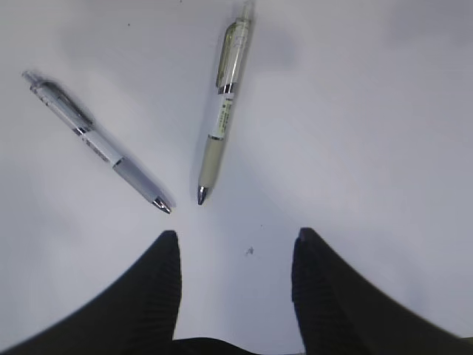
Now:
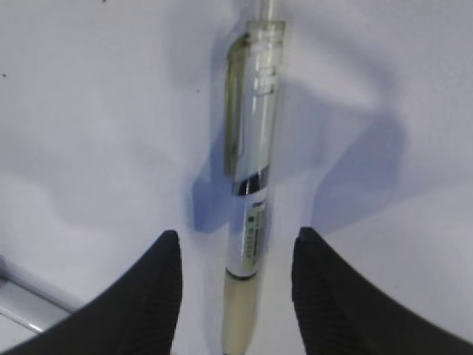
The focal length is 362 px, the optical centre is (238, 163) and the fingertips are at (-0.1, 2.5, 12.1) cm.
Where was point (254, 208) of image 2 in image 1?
[226, 100]
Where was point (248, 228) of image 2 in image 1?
[221, 110]
